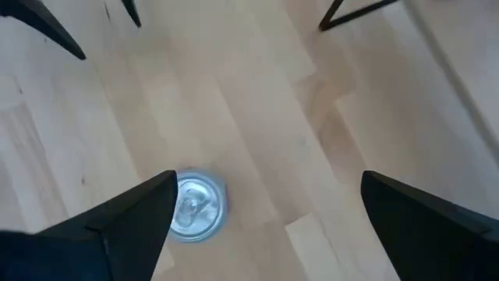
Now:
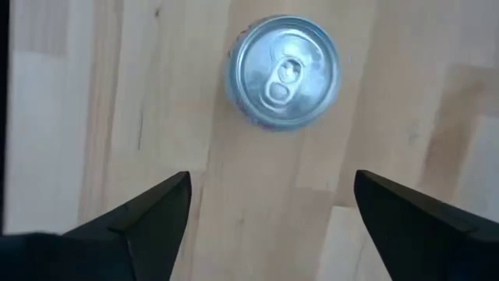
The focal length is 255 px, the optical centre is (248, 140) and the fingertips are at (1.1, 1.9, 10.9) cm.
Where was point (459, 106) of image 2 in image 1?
[318, 103]
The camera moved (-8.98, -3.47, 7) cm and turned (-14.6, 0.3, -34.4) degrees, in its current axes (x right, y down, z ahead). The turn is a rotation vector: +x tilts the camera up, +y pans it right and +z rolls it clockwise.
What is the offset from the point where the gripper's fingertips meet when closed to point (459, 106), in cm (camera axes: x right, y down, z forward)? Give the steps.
In image 1: (318, 103)
Lens distortion: small
Without the rotation = (318, 103) rotated by (14.6, -0.3, 34.4) degrees = (349, 86)
Parallax in x = 349 - 459 = -110 px
Pixels from centre = 349 - 248 = 101 px
Depth = (focal length × move right - pixels from centre × move ahead) / parallax = (255 × (-8.98) - 101 × 7) / (-110) = (-2289.9 - 707) / (-110) = -2996.9 / (-110) = 27.2 cm
Right of the camera ≈ 22.8 cm
Down from the camera ≈ -3.7 cm
From the fingertips = (right, down, depth) - fingertips = (22.8, -3.7, 27.2) - (1.1, 1.9, 10.9) = (21.7, -5.6, 16.3) cm
Between the fingers? no
